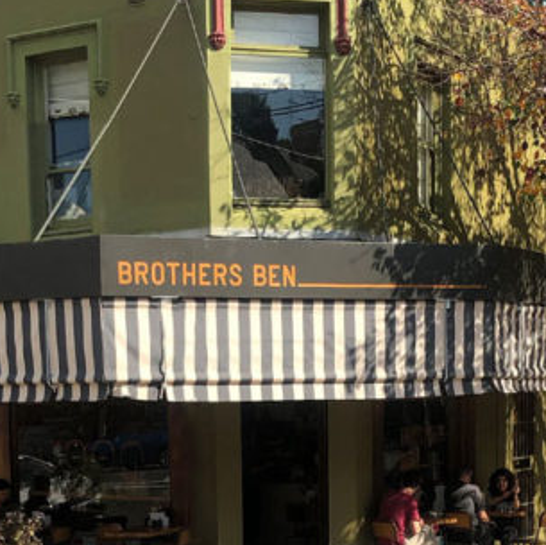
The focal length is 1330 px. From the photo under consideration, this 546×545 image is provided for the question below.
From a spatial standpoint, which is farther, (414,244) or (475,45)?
(475,45)

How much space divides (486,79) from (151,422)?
5.74 meters

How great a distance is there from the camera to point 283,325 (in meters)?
13.0

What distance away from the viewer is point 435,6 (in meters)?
16.3

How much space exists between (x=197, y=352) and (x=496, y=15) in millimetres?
6230

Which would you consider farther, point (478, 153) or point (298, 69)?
point (478, 153)

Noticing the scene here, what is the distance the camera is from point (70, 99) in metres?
15.4

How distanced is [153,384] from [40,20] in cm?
515

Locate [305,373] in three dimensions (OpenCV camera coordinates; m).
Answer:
(0.31, 0.99, 13.04)

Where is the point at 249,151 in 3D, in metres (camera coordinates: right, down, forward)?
(-0.25, -1.31, 14.47)

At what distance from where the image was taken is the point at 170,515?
14717 millimetres

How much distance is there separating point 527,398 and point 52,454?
6.71 metres

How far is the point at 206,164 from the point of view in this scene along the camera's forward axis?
46.3 feet

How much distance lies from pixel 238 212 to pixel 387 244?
1705mm

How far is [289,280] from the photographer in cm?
1301

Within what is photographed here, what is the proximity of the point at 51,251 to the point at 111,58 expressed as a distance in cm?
326

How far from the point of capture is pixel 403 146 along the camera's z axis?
15640 mm

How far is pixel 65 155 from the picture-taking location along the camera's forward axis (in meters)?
15.4

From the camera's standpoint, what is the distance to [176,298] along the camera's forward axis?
12515mm

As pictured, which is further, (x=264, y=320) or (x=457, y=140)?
(x=457, y=140)

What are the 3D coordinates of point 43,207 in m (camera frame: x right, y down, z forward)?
(-2.66, -0.76, 15.41)
